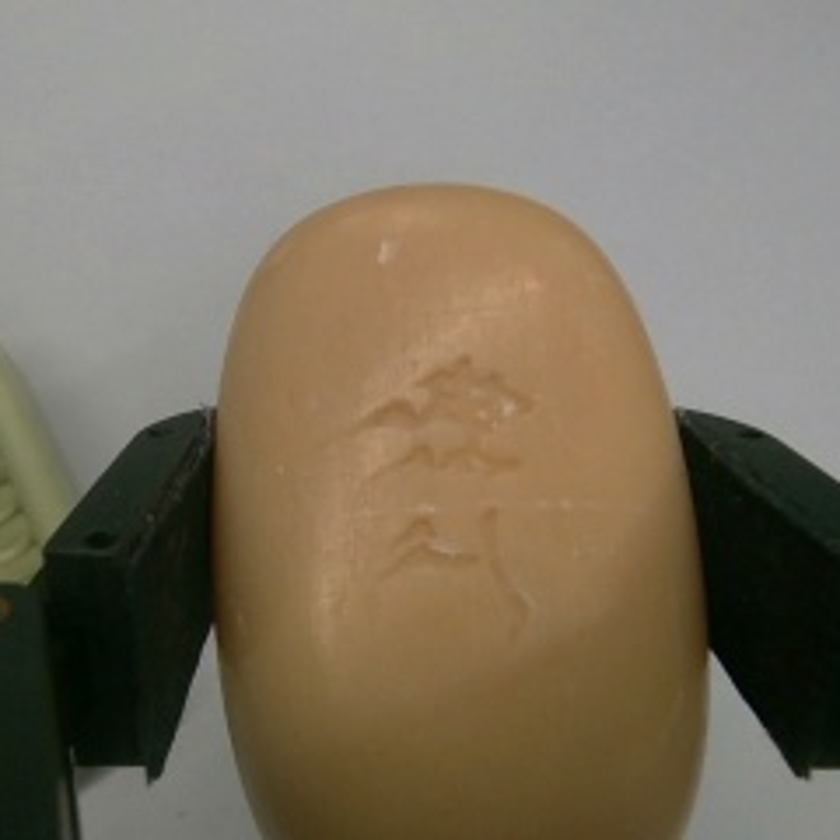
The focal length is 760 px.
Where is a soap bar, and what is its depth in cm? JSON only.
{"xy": [460, 593], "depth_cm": 7.3}
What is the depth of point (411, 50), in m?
0.29
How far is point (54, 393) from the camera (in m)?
0.21
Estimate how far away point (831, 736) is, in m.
0.07
